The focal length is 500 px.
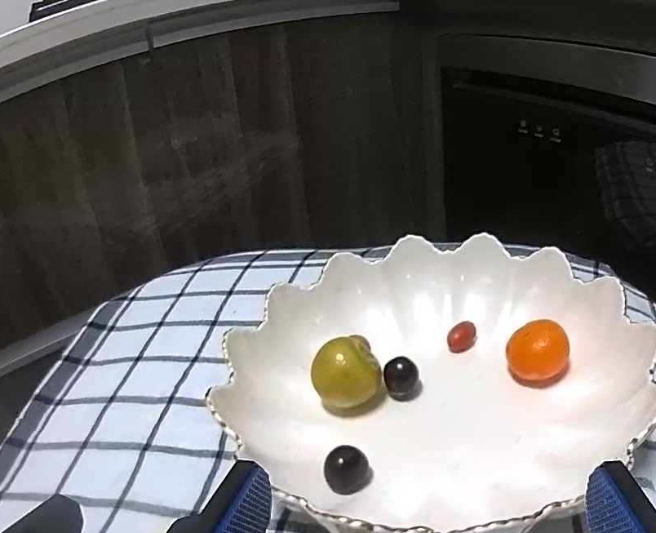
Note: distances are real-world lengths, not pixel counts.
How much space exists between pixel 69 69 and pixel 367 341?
49.1 cm

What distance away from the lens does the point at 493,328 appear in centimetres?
38.6

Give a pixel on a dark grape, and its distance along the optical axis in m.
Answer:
(401, 378), 0.336 m

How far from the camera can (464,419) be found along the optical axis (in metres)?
0.316

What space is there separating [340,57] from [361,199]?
8.95 inches

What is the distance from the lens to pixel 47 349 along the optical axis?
0.638 meters

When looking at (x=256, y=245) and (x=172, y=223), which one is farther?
(x=256, y=245)

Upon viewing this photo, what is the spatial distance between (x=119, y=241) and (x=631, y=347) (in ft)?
2.000

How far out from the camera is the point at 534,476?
257mm

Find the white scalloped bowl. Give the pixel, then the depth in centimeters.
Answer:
(584, 418), 28.3 centimeters

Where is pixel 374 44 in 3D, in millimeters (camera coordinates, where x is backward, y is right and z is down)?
(-694, 55, -332)

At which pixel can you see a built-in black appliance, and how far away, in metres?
[650, 157], 0.431 metres

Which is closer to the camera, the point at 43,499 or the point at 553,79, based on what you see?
the point at 43,499

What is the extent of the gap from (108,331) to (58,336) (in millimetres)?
216

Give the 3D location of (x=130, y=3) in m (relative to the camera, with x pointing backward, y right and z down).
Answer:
(-0.511, -0.249, -0.316)

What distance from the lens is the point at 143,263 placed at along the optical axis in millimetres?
670

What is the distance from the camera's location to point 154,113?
602 millimetres

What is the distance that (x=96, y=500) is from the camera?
30.6 centimetres

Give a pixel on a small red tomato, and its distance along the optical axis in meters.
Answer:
(460, 336), 0.376 meters

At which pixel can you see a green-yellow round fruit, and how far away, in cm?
[345, 374], 32.4 cm

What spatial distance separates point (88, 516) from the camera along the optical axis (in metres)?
0.294
